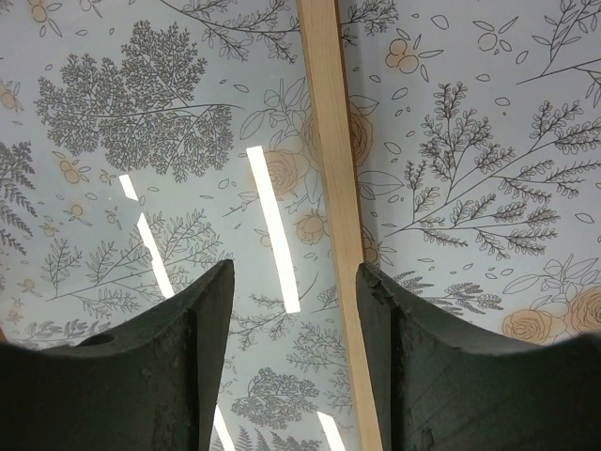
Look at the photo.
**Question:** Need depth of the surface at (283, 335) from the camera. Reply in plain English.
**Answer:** Along the camera's viewing axis, the surface at (283, 335) is 25.7 cm out.

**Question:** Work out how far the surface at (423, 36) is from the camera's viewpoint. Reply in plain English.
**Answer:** The camera depth at the surface at (423, 36) is 17.8 cm.

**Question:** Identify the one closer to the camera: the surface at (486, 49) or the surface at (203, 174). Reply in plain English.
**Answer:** Depth-wise, of the surface at (486, 49) and the surface at (203, 174), the nearer is the surface at (486, 49).

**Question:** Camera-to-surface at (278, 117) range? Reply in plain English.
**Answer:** The camera sees the surface at (278, 117) at a depth of 20.5 cm.

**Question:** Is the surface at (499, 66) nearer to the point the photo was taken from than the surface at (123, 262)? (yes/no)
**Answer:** Yes.

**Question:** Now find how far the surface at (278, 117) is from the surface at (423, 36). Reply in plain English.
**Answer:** Between the surface at (423, 36) and the surface at (278, 117), the distance is 8.4 cm.

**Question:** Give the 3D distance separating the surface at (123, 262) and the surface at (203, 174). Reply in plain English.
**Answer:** Straight-line distance, the surface at (123, 262) to the surface at (203, 174): 9.5 cm.

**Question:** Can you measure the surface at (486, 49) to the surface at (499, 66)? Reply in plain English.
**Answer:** The direct distance between the surface at (486, 49) and the surface at (499, 66) works out to 1.0 cm.

